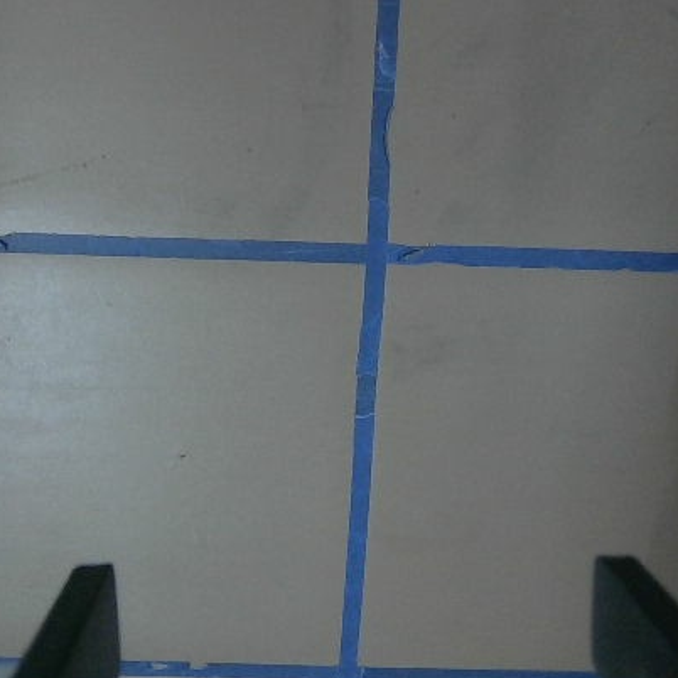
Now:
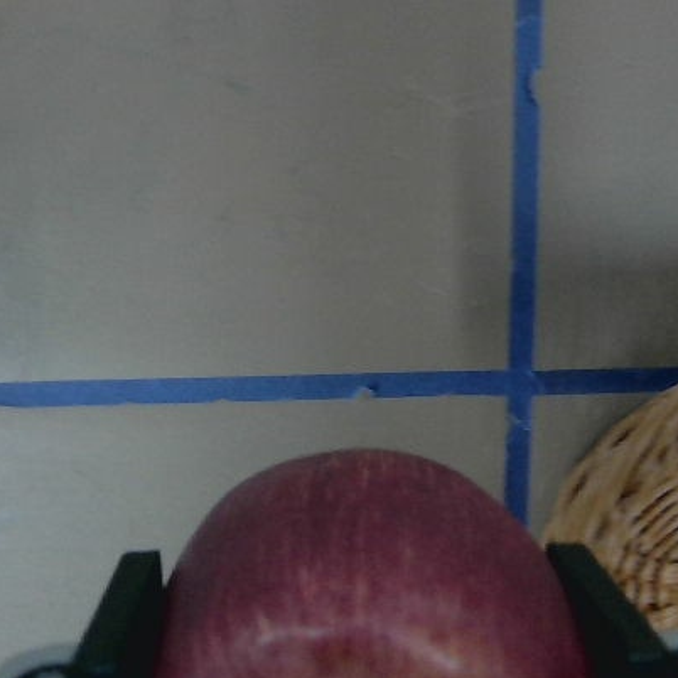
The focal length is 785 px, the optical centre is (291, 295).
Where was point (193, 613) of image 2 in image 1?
moved
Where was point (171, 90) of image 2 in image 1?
[626, 15]
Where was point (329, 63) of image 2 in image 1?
out of view
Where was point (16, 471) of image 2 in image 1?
[458, 316]
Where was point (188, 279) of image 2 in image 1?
[615, 170]
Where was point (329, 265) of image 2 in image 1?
out of view
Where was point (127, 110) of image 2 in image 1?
[589, 30]
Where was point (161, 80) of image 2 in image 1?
[619, 7]
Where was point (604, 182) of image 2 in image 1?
out of view
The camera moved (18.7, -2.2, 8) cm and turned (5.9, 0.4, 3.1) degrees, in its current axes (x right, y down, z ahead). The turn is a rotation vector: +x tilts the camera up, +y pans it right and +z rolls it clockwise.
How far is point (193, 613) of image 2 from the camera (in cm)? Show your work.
Same point in image 1: it moved, so can't triangulate
Depth ≈ 12.5 cm
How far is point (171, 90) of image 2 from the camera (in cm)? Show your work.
Same point in image 1: (626, 15)
Lens distortion: small
Without the rotation = (626, 15) rotated by (-5.9, -0.4, -3.1) degrees = (596, 87)
Shift in x = 596 - 171 = 425 px
Pixels from centre = 596 - 291 = 305 px
Depth = (focal length × move right - pixels from centre × move ahead) / shift = (785 × 18.7 - 305 × 8) / 425 = (14679.5 - 2440) / 425 = 12239.5 / 425 = 28.8 cm
